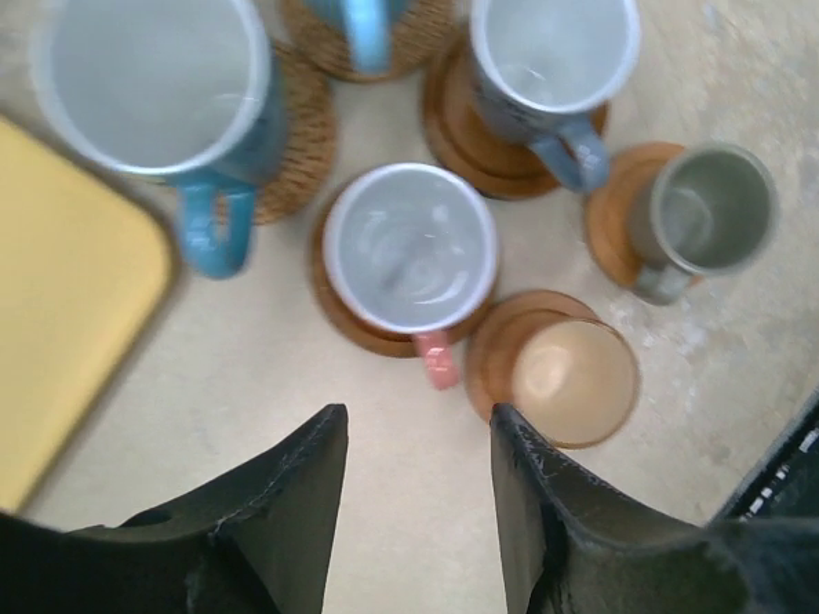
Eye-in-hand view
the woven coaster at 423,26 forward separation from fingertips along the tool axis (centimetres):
24.9
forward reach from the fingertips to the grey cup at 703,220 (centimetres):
17.1
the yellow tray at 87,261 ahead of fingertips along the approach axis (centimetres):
14.6
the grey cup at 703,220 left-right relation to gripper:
right
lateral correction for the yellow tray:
left
